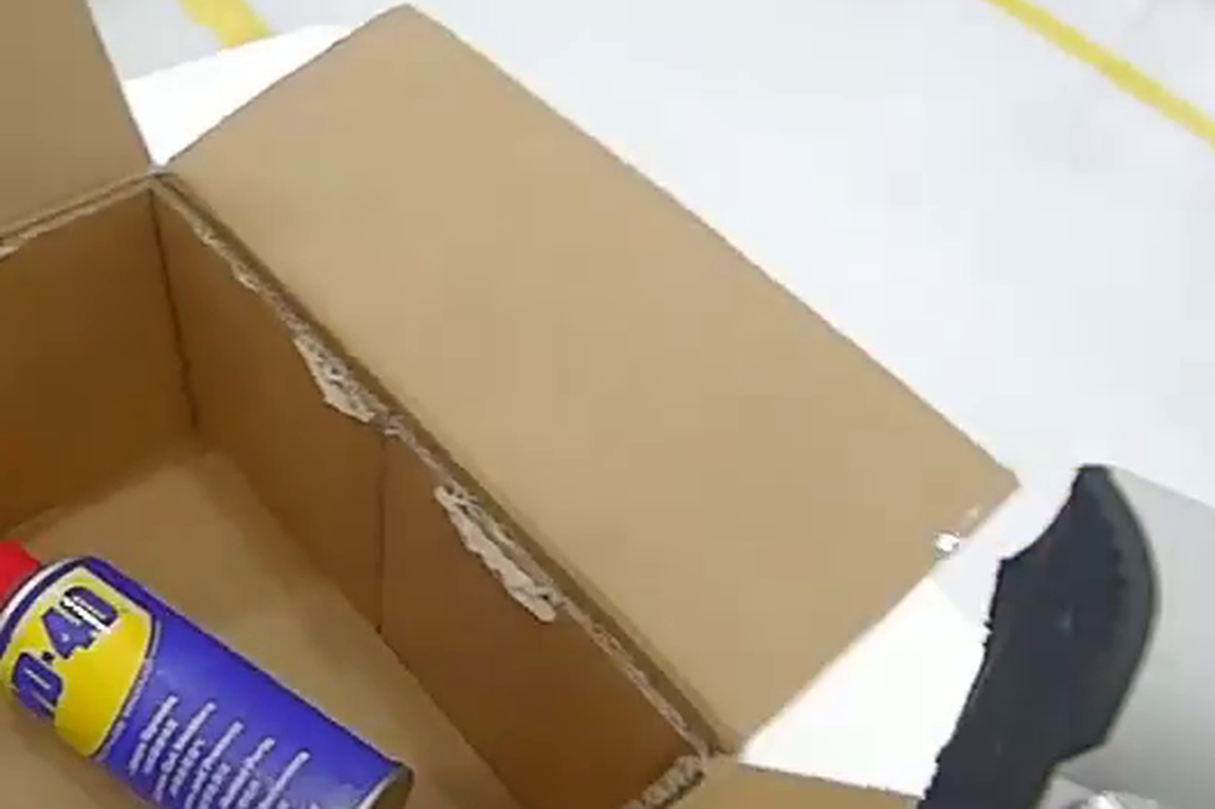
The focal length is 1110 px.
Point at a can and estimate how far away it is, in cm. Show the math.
Location: (208, 743)
Edges: (121, 785), (221, 638)
Size in pixels = √((221 - 121)² + (785 - 638)²) = 178 px
True size ≈ 6.3 cm
Depth = focal length × true size / size in pixels = 1110 × 6.3 / 178 = 39.3 cm
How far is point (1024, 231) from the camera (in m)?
1.723
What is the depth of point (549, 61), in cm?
185.2
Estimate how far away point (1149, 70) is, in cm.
206.3
